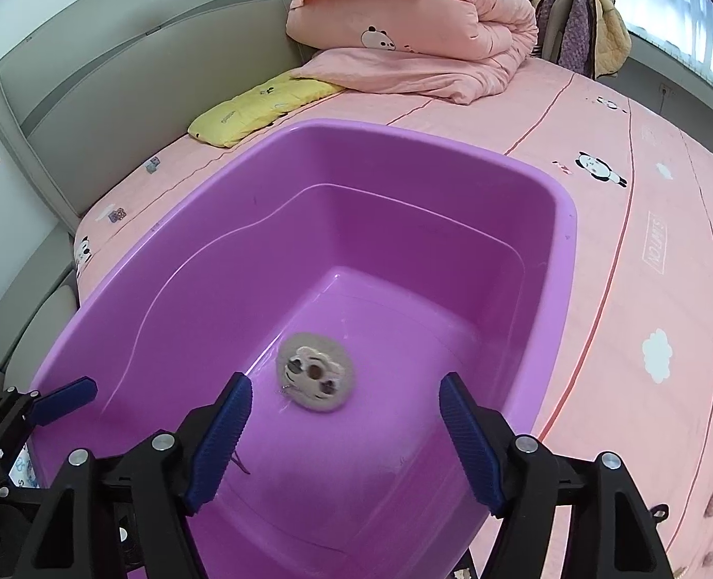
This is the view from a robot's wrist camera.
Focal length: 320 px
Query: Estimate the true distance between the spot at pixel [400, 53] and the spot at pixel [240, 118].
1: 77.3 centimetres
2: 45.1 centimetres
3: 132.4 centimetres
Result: 2
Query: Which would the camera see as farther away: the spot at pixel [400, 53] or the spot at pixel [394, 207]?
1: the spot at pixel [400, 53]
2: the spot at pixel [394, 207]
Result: 1
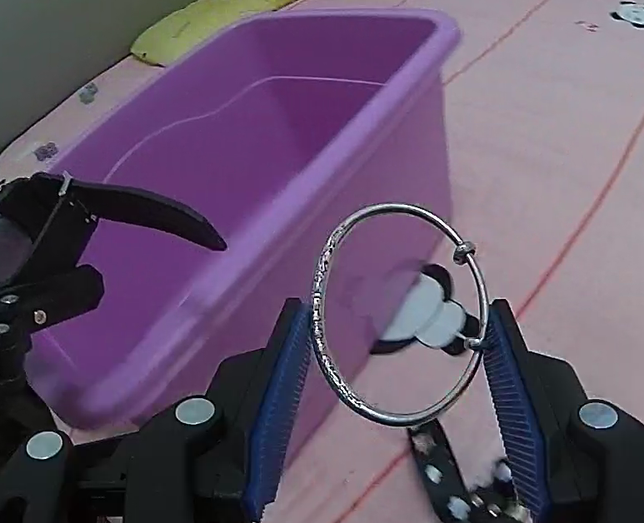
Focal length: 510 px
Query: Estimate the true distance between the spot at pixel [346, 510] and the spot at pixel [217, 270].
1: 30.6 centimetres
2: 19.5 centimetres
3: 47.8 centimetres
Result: 2
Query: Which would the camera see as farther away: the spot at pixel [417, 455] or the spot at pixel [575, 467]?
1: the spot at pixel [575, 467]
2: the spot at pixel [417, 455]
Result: 2
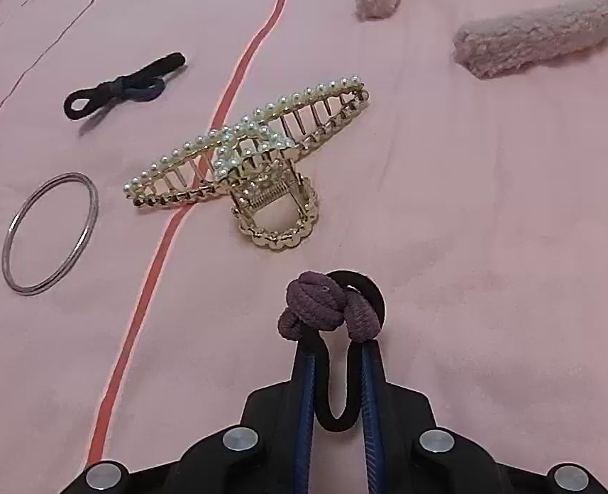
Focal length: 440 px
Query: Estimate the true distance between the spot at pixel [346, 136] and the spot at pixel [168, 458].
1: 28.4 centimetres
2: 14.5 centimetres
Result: 2
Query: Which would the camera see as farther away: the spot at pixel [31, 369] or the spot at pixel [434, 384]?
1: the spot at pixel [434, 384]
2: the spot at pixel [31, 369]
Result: 2
